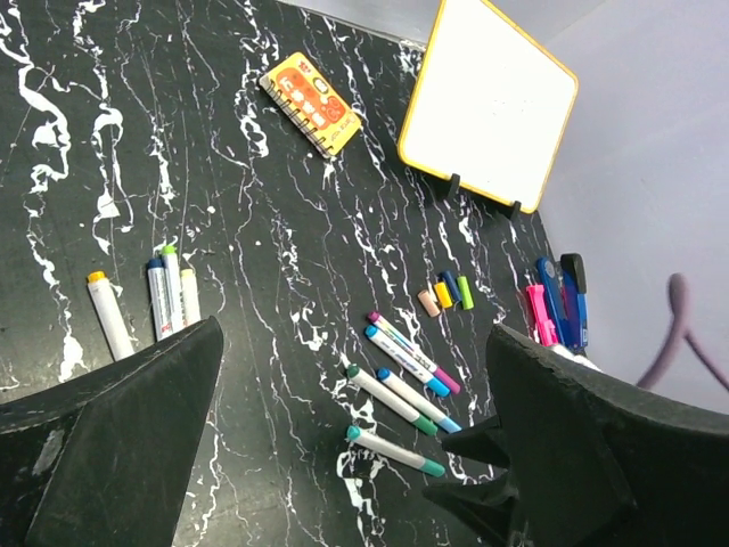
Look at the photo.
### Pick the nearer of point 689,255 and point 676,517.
point 676,517

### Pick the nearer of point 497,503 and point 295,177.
point 497,503

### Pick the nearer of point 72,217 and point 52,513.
point 52,513

